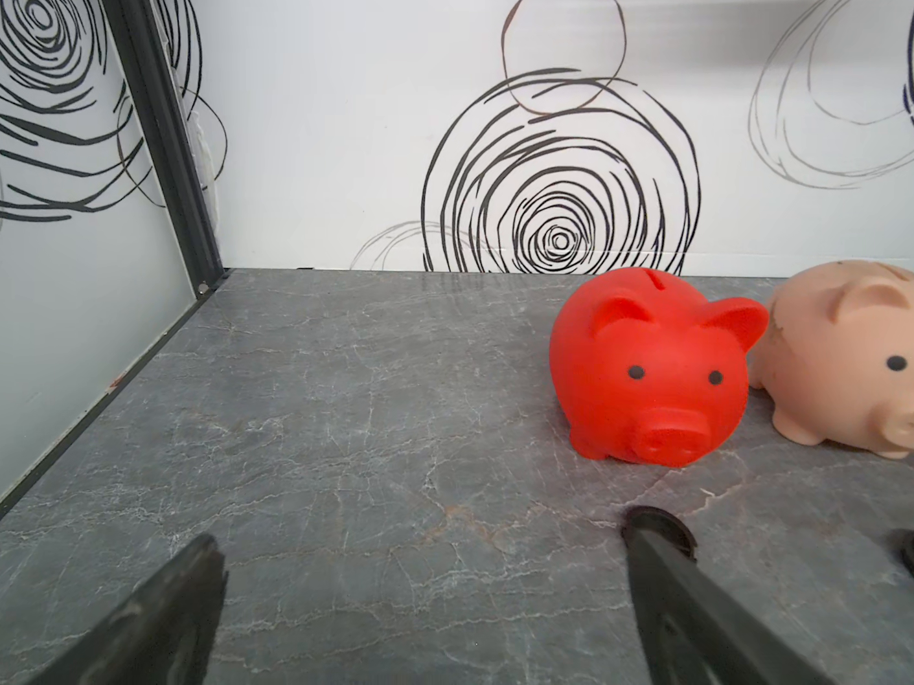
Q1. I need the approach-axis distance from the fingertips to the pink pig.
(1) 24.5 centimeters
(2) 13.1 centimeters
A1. (2)

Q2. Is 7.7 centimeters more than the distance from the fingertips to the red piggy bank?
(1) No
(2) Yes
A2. (1)

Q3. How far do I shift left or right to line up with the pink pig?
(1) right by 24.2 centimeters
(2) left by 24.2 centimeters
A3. (1)

